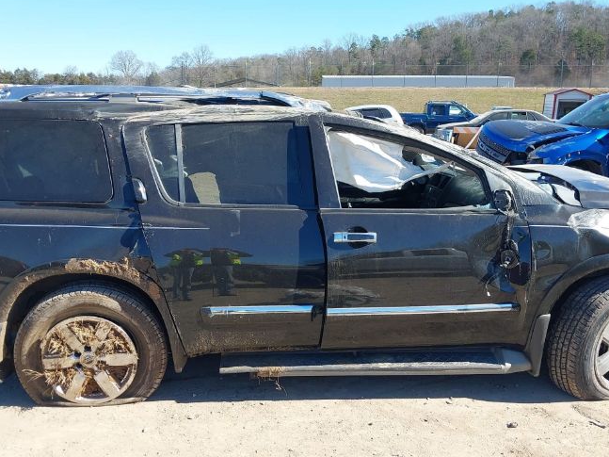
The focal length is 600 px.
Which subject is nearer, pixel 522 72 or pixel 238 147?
pixel 238 147

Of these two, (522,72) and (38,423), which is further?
(522,72)

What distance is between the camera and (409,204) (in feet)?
15.4

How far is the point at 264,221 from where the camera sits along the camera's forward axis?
11.5 feet

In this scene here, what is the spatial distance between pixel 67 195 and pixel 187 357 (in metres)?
1.22

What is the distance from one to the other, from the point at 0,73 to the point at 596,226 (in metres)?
81.1

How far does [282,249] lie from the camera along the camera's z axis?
349cm

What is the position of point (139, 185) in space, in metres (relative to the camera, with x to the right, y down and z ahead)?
(-0.97, -0.25, 3.51)

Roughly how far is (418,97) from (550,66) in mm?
23381

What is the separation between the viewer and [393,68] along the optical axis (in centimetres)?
7658

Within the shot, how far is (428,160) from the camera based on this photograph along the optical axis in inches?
179

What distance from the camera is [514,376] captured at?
4155 millimetres

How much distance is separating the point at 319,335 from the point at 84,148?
1.80m

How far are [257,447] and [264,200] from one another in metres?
1.41

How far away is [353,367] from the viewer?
11.8 feet

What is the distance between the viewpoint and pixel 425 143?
3724mm

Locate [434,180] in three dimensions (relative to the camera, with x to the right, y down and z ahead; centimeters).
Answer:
(98, -36, 457)

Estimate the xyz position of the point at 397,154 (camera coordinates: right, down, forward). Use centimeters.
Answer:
(66, -52, 427)

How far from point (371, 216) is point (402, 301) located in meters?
0.55

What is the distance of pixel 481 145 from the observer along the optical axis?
10.2 m
